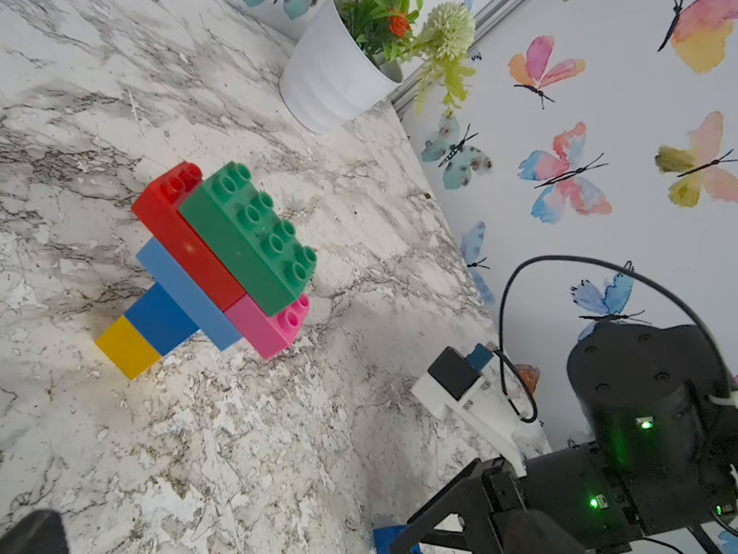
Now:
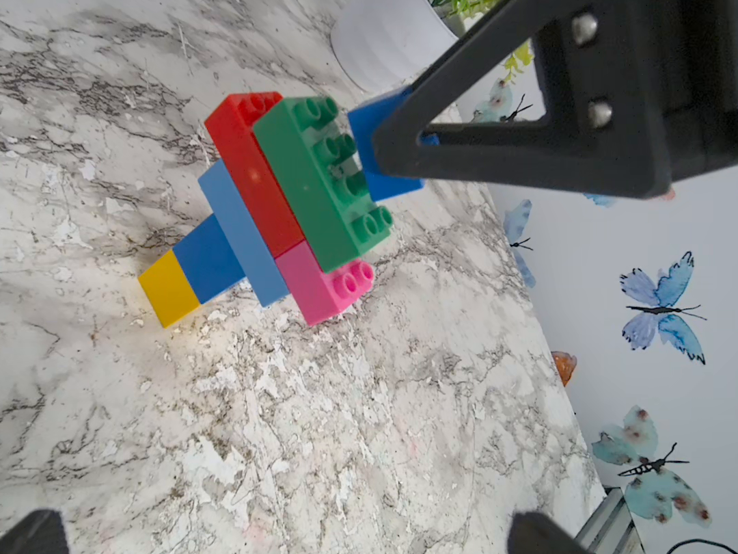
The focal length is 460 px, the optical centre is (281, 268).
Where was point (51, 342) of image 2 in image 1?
[8, 400]
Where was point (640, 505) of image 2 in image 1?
hidden
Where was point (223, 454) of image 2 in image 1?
[182, 493]
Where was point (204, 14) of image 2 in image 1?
[154, 78]
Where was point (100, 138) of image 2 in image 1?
[54, 203]
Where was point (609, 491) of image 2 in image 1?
hidden
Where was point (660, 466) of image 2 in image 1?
hidden
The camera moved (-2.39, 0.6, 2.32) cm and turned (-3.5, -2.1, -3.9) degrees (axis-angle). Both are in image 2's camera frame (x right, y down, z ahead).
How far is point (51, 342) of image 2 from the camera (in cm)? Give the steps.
Match in image 1: (8, 400)
Lens distortion: small, but non-square pixels can throw off triangulation
Depth by eye ≈ 21.9 cm
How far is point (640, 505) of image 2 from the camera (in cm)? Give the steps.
Match in image 1: hidden, so can't triangulate
Depth by eye ≈ 65.0 cm
